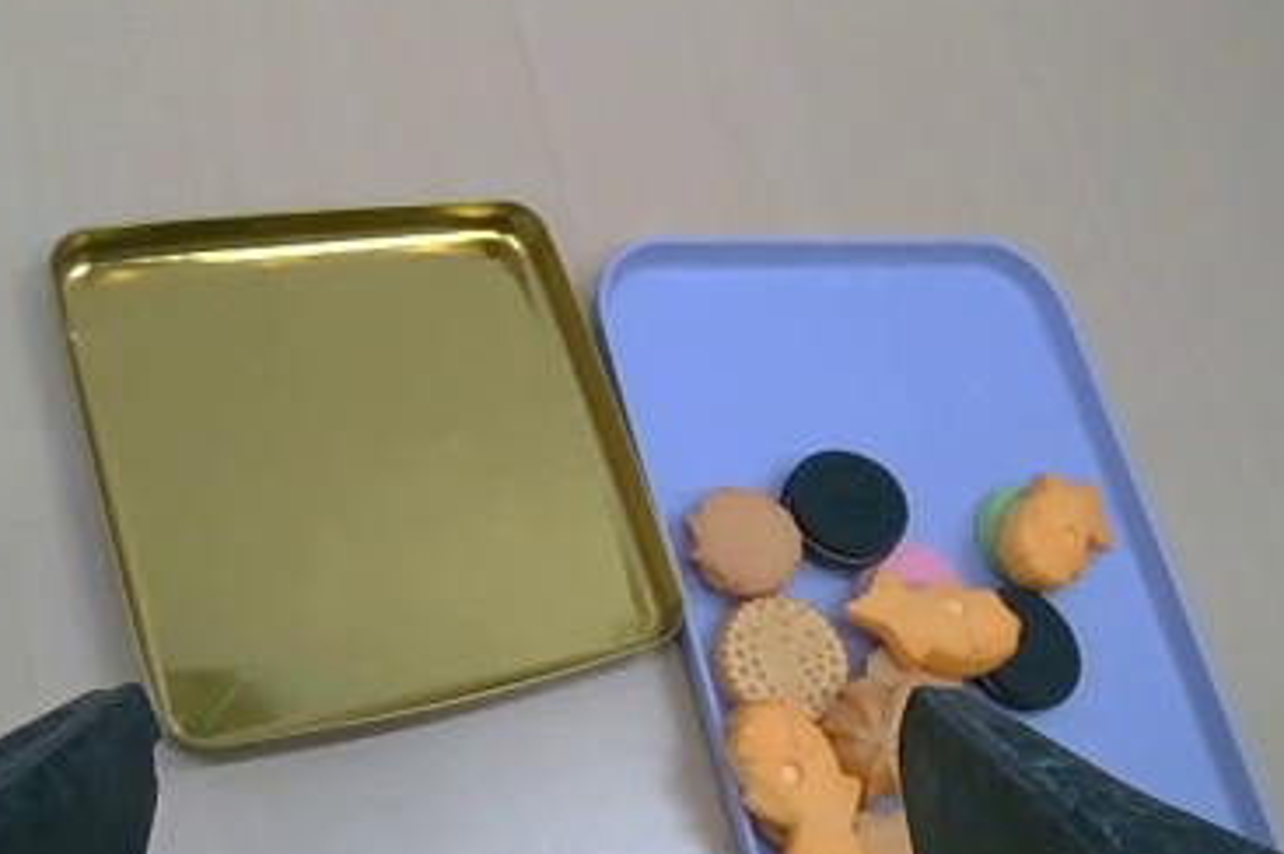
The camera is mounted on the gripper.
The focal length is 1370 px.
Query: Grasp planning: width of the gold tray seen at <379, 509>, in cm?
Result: In reality, the gold tray seen at <379, 509> is 17.5 cm wide.
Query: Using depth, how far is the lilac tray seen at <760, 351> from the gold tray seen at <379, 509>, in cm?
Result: Measured in 3D, the distance from the lilac tray seen at <760, 351> to the gold tray seen at <379, 509> is 16.9 cm.
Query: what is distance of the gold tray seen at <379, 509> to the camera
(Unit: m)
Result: In this image, the depth of the gold tray seen at <379, 509> is roughly 0.443 m.
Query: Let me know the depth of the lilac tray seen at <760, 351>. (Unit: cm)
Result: Measured from the camera, the lilac tray seen at <760, 351> is 52.4 cm away.
